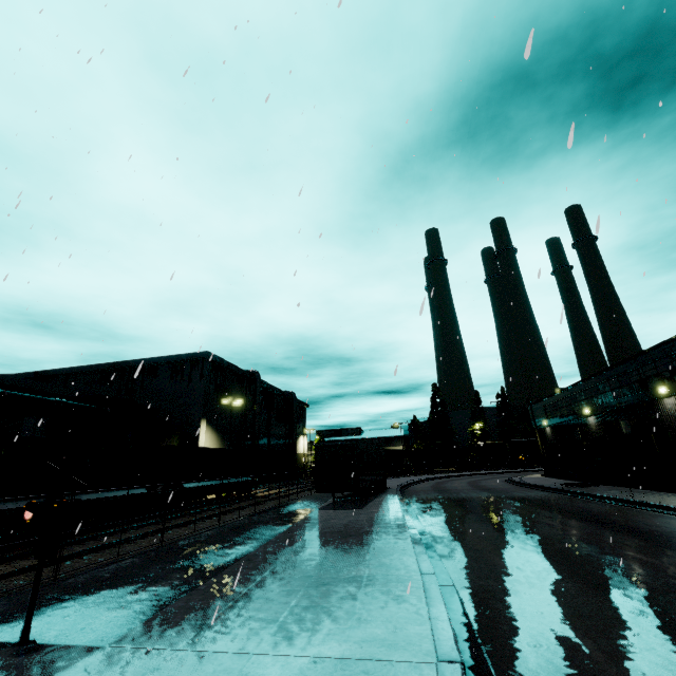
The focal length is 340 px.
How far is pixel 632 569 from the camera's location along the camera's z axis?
8.17 metres

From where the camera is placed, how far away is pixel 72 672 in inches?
181

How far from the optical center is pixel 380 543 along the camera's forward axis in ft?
35.8

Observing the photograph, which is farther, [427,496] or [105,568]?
[427,496]

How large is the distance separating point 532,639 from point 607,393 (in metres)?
25.6

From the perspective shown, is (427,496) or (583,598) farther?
(427,496)

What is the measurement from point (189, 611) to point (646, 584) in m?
9.47

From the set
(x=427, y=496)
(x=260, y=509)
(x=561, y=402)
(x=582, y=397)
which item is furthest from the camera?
(x=561, y=402)

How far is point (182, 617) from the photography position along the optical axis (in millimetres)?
6125

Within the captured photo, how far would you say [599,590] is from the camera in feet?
23.1

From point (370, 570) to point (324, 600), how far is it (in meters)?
2.03

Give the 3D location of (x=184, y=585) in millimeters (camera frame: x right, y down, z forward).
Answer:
(-4110, 6624, 9039)

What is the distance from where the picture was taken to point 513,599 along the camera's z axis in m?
6.84

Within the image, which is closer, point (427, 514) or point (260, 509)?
point (427, 514)

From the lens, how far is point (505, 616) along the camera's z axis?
20.1 feet

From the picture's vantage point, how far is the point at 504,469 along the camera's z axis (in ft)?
199

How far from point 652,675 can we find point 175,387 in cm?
4292

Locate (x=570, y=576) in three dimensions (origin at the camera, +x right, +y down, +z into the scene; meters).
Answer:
(5.49, 5.61, 7.96)

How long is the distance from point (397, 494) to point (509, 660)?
73.9ft

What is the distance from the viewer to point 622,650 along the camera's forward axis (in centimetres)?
493

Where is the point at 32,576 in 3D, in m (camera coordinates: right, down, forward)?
(-8.26, 6.44, 9.13)

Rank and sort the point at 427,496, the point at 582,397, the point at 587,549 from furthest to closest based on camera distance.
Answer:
1. the point at 582,397
2. the point at 427,496
3. the point at 587,549

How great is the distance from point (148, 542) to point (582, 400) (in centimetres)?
3189
